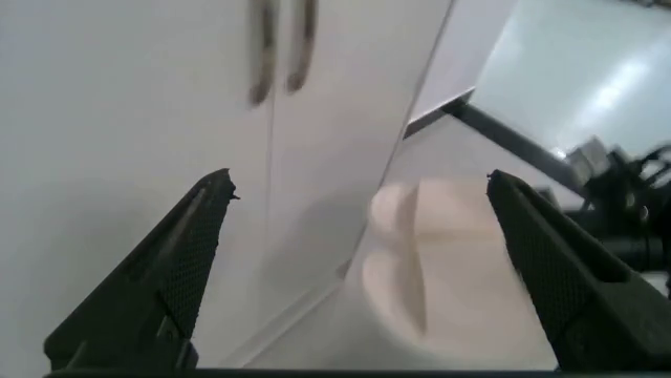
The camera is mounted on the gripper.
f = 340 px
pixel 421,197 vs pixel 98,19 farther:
pixel 421,197
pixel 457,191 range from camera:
366 mm
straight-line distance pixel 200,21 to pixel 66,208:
124 mm
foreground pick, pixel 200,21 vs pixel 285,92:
pixel 200,21
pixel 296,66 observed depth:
262 mm
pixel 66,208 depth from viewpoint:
180 mm
